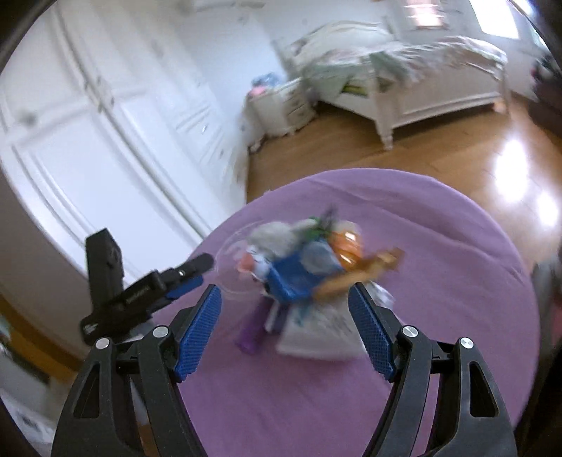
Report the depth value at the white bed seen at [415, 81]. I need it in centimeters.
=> Roughly 96 centimeters.
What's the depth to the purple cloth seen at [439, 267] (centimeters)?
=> Roughly 20 centimeters.
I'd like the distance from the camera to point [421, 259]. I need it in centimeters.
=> Roughly 22 centimeters.
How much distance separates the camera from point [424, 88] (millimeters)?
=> Roughly 1027 millimeters.
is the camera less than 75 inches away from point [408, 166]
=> Yes.
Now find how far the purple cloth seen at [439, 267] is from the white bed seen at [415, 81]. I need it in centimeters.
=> Roughly 147 centimeters.
